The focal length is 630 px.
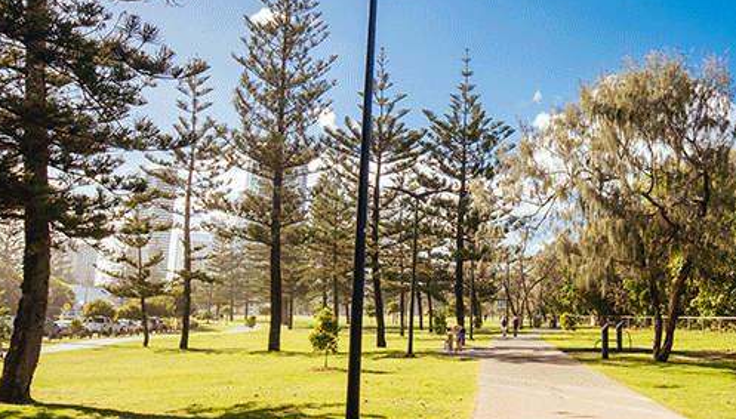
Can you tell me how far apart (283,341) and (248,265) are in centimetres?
3720

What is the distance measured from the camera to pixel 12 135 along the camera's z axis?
36.0 feet

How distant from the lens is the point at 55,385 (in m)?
19.7

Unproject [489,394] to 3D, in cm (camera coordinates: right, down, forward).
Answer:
(274, 397, 1330)

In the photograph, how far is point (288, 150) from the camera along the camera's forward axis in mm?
33285

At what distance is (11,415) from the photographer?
13.5m

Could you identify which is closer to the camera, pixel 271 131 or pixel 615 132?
pixel 615 132

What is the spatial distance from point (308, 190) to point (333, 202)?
6.12ft

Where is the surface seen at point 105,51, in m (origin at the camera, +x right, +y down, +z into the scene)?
(-3.88, -2.55, 11.37)

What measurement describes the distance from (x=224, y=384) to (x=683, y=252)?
14.2m

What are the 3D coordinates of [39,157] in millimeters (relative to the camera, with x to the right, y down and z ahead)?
(-4970, -870, 11896)

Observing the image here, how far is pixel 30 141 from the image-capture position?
1123 centimetres

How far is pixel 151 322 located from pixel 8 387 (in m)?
54.2

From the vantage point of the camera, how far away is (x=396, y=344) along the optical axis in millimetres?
35671

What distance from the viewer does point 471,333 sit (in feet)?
152

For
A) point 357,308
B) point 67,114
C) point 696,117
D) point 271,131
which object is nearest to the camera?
point 357,308

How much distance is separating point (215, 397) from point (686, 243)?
14167mm

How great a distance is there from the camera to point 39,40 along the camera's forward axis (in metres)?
10.2

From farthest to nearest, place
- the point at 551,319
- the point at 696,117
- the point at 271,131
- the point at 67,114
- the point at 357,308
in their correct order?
the point at 551,319, the point at 271,131, the point at 696,117, the point at 67,114, the point at 357,308

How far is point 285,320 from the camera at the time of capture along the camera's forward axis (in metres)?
82.0

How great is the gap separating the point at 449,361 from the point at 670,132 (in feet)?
37.7

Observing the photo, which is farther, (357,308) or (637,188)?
(637,188)

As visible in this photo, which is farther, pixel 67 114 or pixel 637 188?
pixel 637 188
